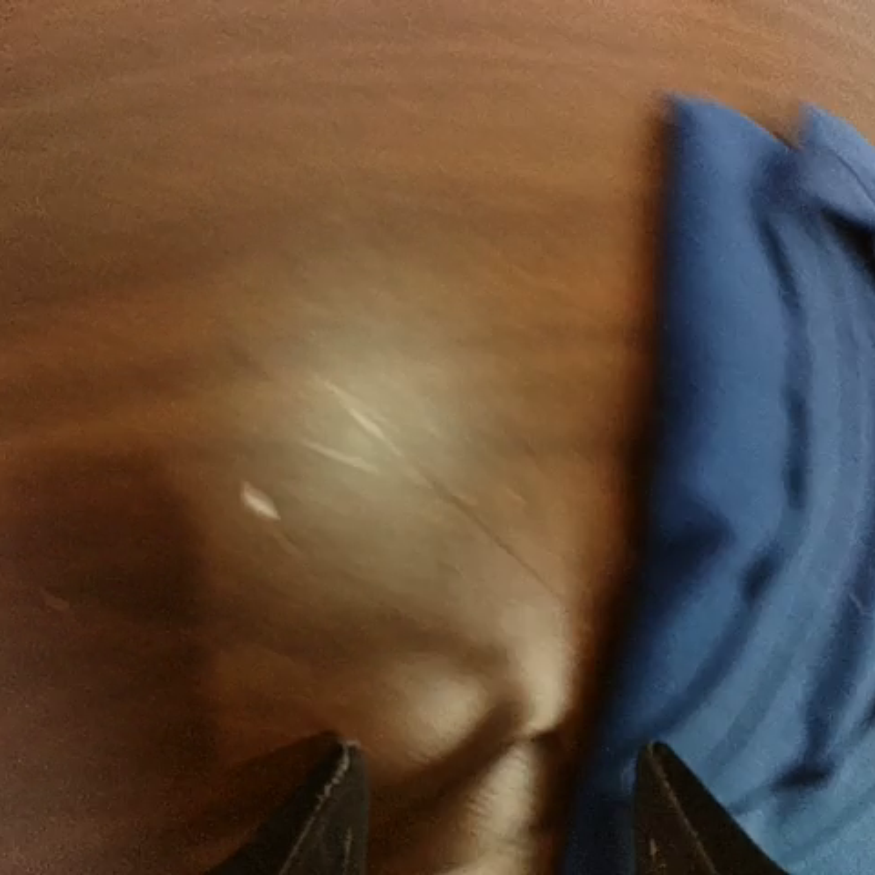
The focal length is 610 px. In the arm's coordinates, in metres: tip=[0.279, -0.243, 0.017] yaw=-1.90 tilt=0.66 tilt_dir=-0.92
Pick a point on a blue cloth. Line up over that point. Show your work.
Blue cloth: at (848, 724)
Where the gripper would land: (471, 749)
Offset right in the image ≈ 0.083 m
Offset up in the image ≈ -0.005 m, after correcting for the viewing angle (in raw pixels, the point is above the landing spot)
Image right, in the arm's axes = (cos(yaw), sin(yaw)) = (cos(-1.90), sin(-1.90)) = (-0.323, -0.946)
Image up, in the arm's axes = (-sin(yaw), cos(yaw)) = (0.946, -0.323)
Move = offset right * image right + offset up * image up = 0.083 * (-0.323, -0.946) + (-0.005) * (0.946, -0.323) = (-0.032, -0.077) m
Goal = tip + move = (0.279, -0.243) + (-0.032, -0.077) = (0.247, -0.320) m
Length of the move = sqrt((-0.032)^2 + (-0.077)^2) = 0.083 m
Already lined up (within 0.02 m)? 0.083 >= 0.02, so no
